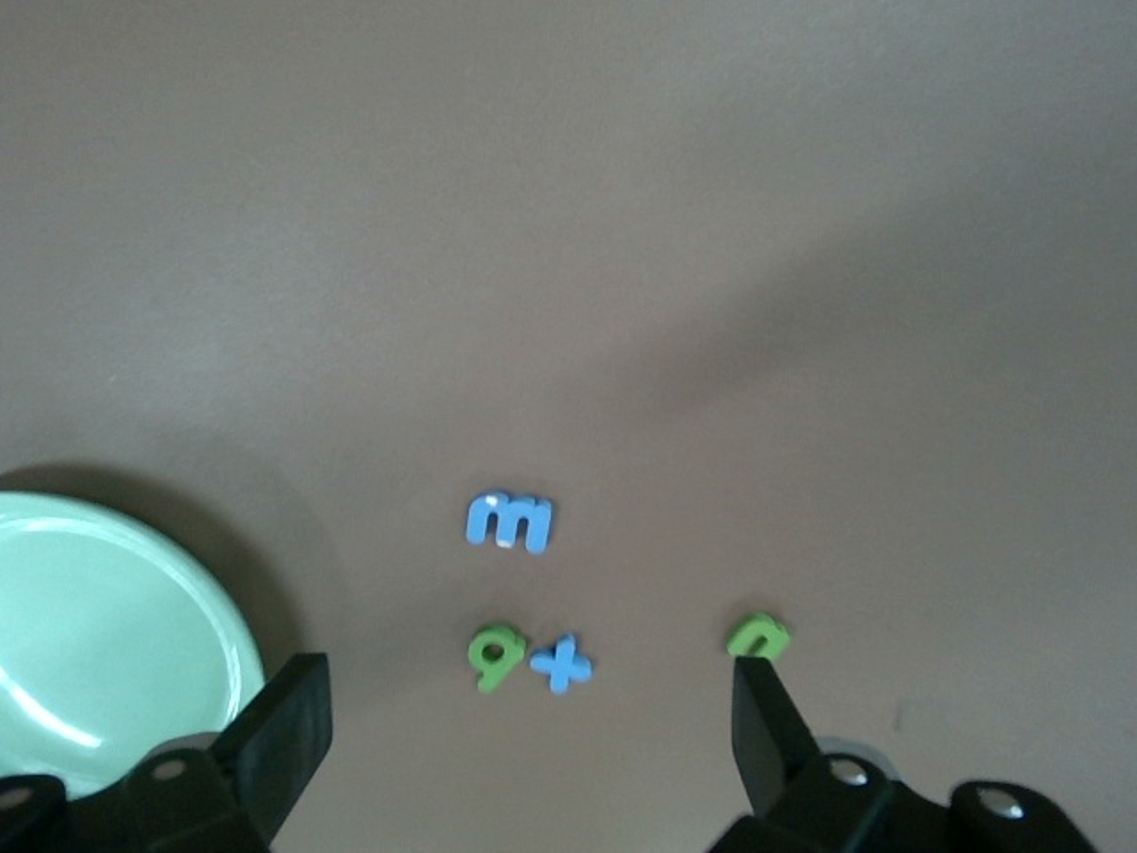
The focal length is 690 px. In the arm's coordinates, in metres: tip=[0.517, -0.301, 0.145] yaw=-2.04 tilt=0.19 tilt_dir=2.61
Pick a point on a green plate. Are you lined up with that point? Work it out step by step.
Green plate: at (128, 653)
Going straight down, the gripper lands at: (554, 480)
Error right in the image ≈ -0.211 m
Error up in the image ≈ -0.086 m
Image right, in the arm's axes = (cos(yaw), sin(yaw)) = (cos(-2.04), sin(-2.04)) = (-0.452, -0.892)
Image up, in the arm's axes = (-sin(yaw), cos(yaw)) = (0.892, -0.452)
Move = error right · image right + error up · image up = -0.211 · (-0.452, -0.892) + (-0.086) · (0.892, -0.452) = (0.019, 0.227) m
Target = tip + move = (0.517, -0.301) + (0.019, 0.227) = (0.536, -0.074) m
Distance to move = √(0.019² + 0.227²) = 0.228 m
Lined up (within 0.02 m)? 0.228 ≥ 0.02, so no
